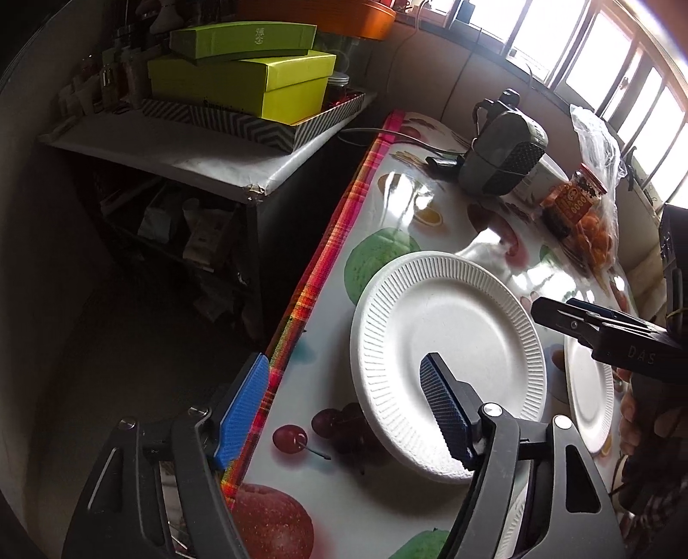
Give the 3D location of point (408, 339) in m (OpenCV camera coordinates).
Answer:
(0.044, 0.034, 0.171)

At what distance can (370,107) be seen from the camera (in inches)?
20.61

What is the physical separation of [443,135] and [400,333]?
1.358 ft

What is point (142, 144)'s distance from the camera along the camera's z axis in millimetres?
244

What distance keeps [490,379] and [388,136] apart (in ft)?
1.119

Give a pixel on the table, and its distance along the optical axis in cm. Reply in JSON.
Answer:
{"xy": [387, 507], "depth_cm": 11.6}

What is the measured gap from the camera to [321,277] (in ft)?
0.621

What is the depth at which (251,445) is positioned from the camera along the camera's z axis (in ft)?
0.402

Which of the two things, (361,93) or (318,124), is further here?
(361,93)

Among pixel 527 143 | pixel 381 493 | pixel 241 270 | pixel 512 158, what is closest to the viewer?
pixel 381 493

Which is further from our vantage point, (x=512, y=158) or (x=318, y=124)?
(x=318, y=124)

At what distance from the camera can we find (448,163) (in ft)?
0.997

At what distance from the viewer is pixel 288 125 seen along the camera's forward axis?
240mm

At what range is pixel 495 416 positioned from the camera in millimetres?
65

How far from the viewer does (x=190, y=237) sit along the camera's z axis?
0.438 metres

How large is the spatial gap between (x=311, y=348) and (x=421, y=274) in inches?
3.87

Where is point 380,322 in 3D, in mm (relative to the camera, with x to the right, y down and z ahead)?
(24, 21, 163)

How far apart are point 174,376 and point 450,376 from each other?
791mm
